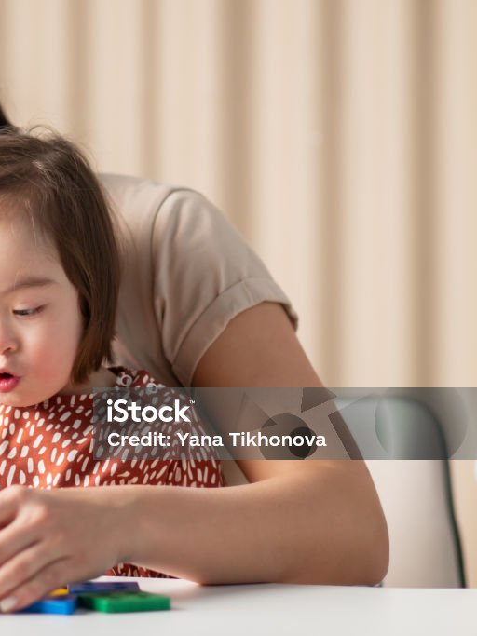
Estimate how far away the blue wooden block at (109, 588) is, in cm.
178.0
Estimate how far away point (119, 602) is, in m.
1.749
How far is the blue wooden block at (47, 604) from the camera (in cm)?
174.4
